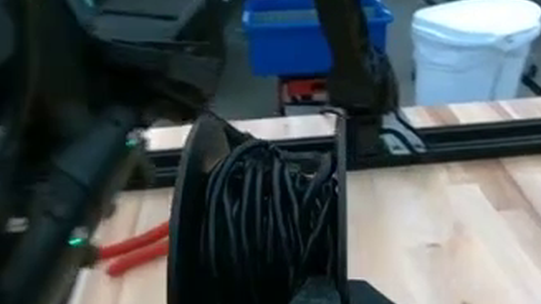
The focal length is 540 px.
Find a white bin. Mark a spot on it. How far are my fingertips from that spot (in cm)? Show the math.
Where the fingertips would meet: at (342, 299), depth ≈ 10.9 cm
White bin: at (477, 33), depth ≈ 171.7 cm
Forward = object depth - fingertip depth = 171.7 - 10.9 = 160.8 cm
Right of the fingertips ≈ 59.1 cm
Down from the fingertips ≈ -57.9 cm
Straight-line distance = √(forward² + right² + down²) = √(160.8² + 59.1² + (-57.9)²) = 180.8 cm
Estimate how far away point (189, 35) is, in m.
0.286
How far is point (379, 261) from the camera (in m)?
0.587
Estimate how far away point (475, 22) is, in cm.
176.8
